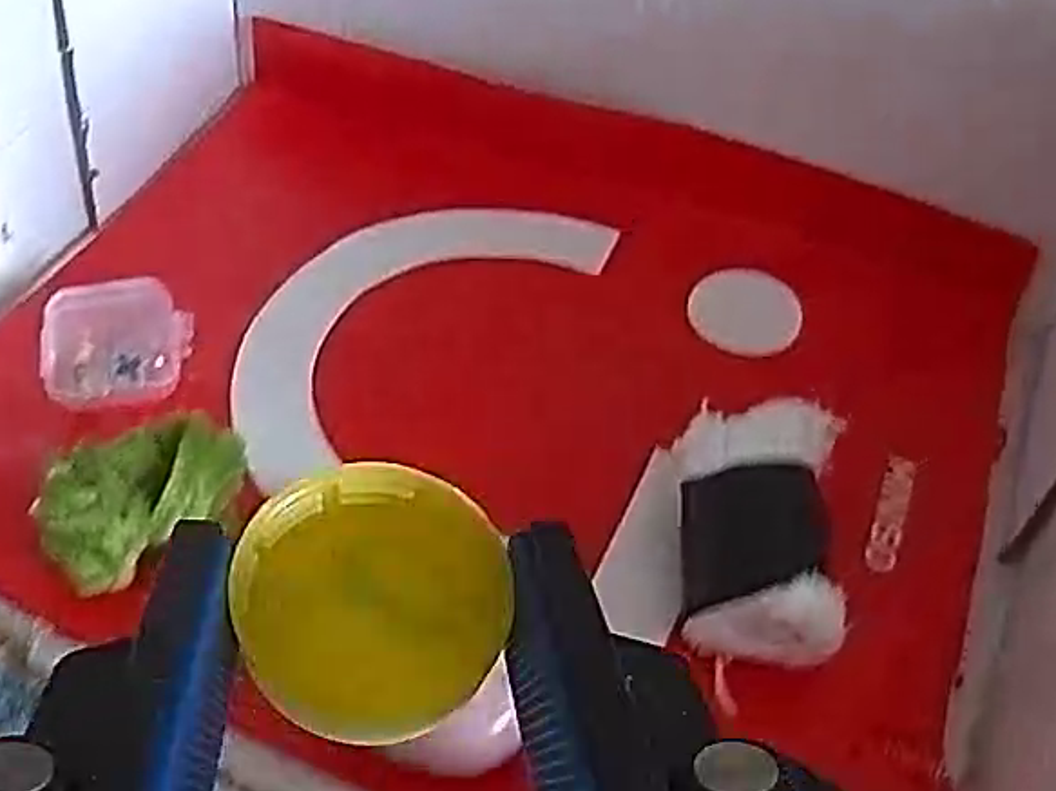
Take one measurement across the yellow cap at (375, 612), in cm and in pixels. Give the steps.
Actual span: about 3.1 cm
Opposite edges: (339, 467), (407, 739)
Apparent span = sqrt((407 - 339)^2 + (739 - 467)^2) = 280 px
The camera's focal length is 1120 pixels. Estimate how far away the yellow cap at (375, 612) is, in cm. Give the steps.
Depth = focal length * actual span / apparent span = 1120 * 3.1 / 280 = 12.4 cm
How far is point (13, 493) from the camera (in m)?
0.245
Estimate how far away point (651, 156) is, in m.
0.316
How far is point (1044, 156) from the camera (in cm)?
25.4
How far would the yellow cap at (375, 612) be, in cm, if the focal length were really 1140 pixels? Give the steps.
Depth = focal length * actual span / apparent span = 1140 * 3.1 / 280 = 12.6 cm
